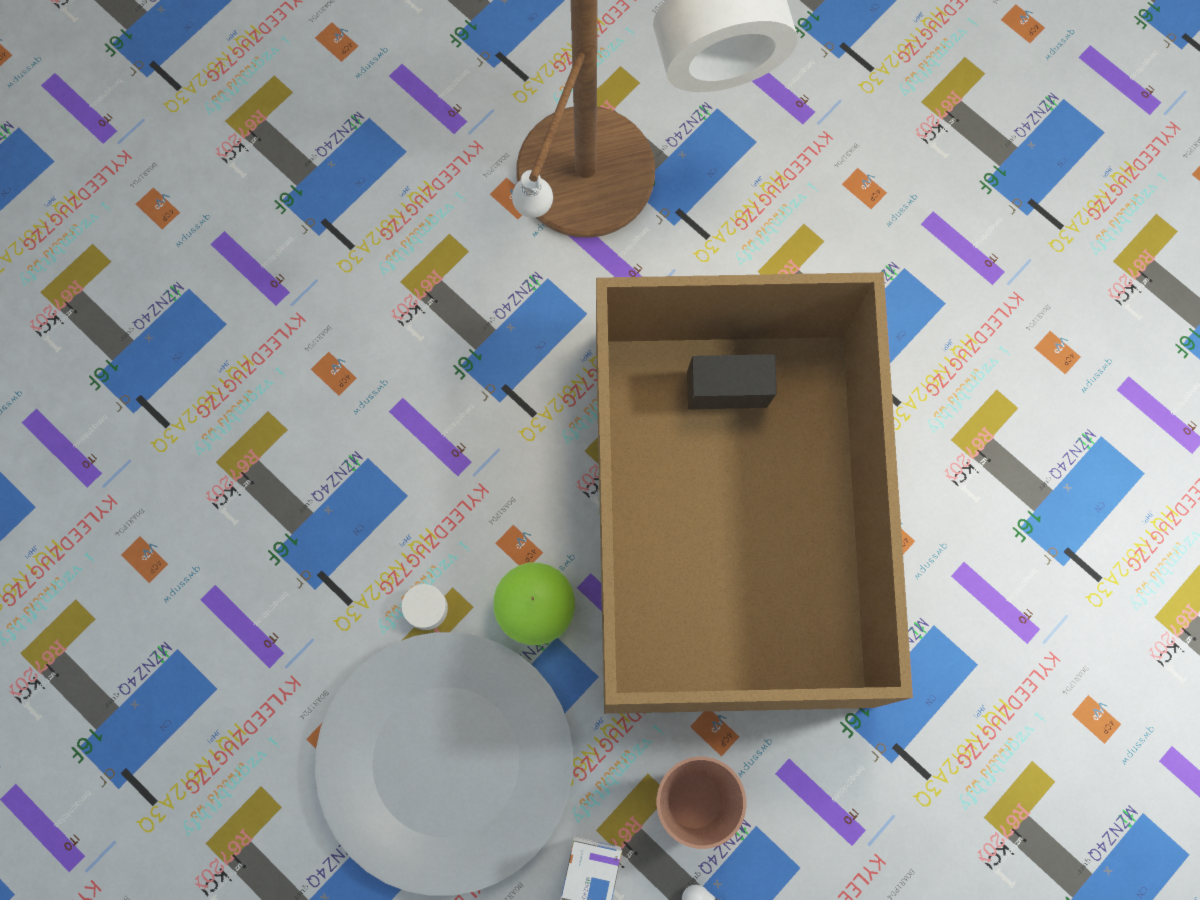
I'm wondering how far the box at x=731, y=381 is from the plate at x=444, y=763.
=> 45 cm
Is the plate at x=444, y=763 more distant from the camera than 200 cm?
=> no
Is it more than 90 cm from the camera to the cup at x=701, y=802?
=> yes
need distance the cup at x=701, y=802 to the spot at pixel x=845, y=439
=> 38 cm
Tell me how far it is between the spot at pixel x=565, y=894 and the spot at pixel x=717, y=693.
=> 22 cm
How much further away from here is the spot at pixel x=1198, y=16 than the spot at pixel x=717, y=693?
=> 33 cm
